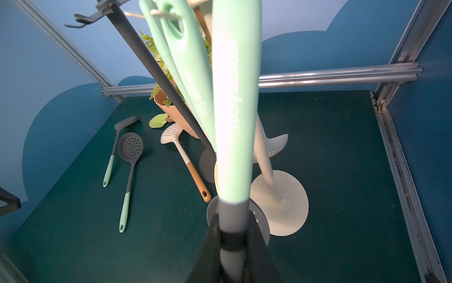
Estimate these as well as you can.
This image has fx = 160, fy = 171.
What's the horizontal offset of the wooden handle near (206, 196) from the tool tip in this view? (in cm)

5.8cm left.

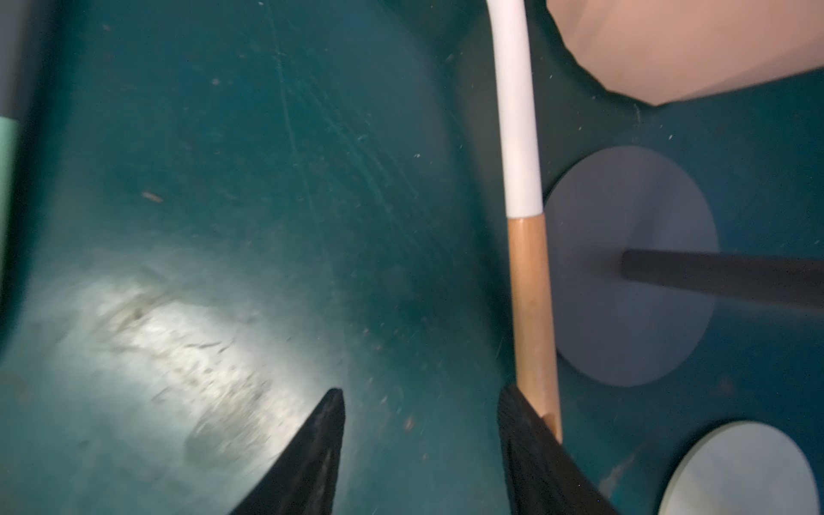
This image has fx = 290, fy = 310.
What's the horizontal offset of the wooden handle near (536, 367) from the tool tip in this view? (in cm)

5.7cm right.

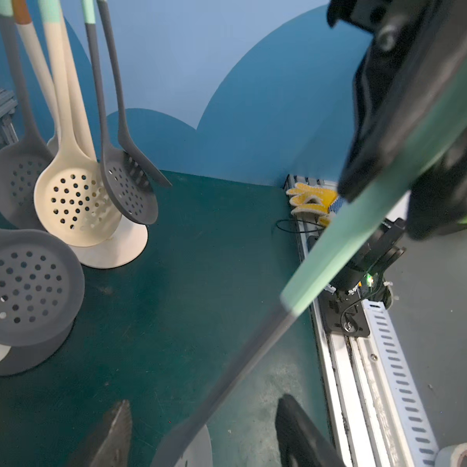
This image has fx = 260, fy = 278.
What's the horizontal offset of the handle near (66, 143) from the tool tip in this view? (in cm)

15.6cm left.

